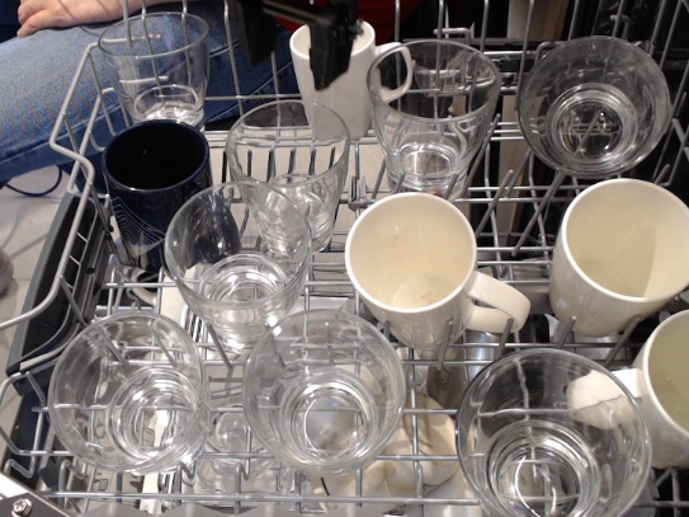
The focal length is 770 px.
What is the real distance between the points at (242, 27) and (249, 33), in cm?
0.8
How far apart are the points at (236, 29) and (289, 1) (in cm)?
4.4
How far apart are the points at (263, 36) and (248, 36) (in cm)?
1.6
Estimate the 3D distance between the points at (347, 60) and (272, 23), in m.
0.065
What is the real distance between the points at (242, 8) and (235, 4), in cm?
0.6
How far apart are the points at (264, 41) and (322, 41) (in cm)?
7.5
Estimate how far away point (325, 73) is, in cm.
47.8
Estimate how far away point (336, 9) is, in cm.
46.0
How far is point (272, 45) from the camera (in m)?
0.532
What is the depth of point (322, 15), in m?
0.469
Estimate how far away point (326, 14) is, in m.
0.457
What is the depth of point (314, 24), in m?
0.463
